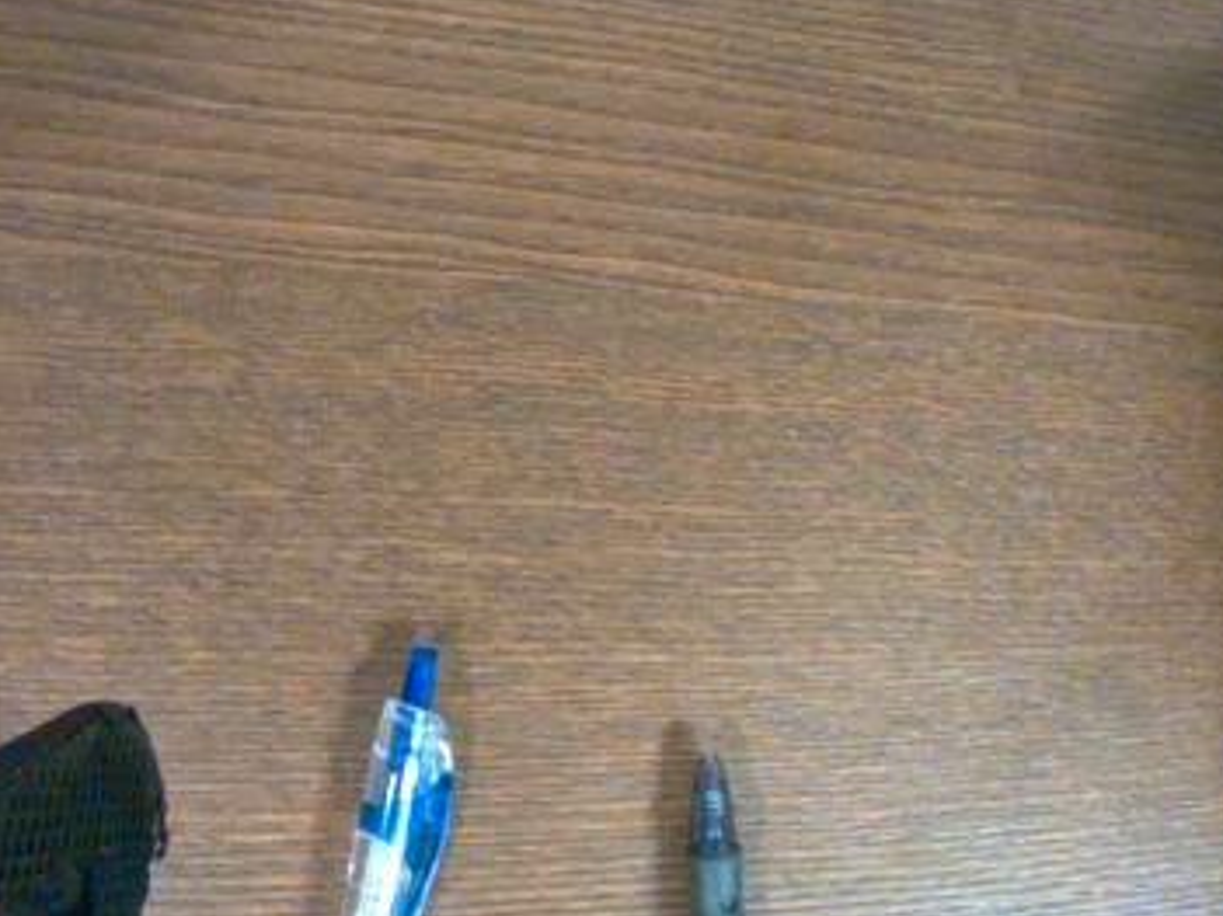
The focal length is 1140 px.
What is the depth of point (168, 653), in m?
0.206
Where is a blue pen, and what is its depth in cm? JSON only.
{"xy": [405, 830], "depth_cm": 20.3}
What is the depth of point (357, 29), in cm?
22.8
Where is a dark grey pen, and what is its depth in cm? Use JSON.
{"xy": [722, 914], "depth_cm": 21.4}
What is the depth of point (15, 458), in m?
0.205
